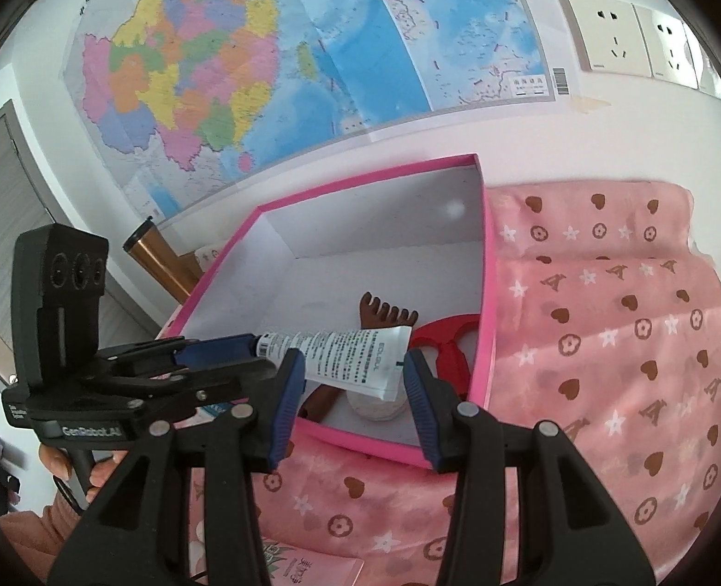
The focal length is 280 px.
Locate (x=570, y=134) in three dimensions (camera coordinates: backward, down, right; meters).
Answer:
(-0.195, -0.158, 0.215)

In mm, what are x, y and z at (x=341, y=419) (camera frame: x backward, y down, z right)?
(-232, 111, -16)

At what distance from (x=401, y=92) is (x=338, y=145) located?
102mm

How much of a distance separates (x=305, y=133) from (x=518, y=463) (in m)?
0.36

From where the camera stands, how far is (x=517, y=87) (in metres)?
0.18

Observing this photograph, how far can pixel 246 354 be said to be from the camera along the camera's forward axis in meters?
0.17

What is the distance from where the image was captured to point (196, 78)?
0.856 feet

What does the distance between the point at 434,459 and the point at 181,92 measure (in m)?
0.50

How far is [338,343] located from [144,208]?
0.73 metres

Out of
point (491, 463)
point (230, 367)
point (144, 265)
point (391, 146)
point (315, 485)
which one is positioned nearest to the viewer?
point (491, 463)

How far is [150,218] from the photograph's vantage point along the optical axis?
1.389 ft

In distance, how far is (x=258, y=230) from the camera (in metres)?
0.36

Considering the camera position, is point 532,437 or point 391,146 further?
point 391,146

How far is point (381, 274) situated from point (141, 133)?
536 mm

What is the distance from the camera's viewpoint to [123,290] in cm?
107.5

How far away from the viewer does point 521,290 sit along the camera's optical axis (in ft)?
0.80

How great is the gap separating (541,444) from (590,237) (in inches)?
11.35

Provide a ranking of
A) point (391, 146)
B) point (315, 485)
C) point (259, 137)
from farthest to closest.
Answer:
point (259, 137) > point (391, 146) > point (315, 485)

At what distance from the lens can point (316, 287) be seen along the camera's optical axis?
0.36m

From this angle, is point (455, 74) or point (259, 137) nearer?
point (455, 74)

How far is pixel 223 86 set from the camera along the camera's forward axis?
0.27 m

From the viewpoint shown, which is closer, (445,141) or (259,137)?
(445,141)

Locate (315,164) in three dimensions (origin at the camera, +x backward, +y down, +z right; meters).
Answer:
(-0.337, -0.166, -0.057)
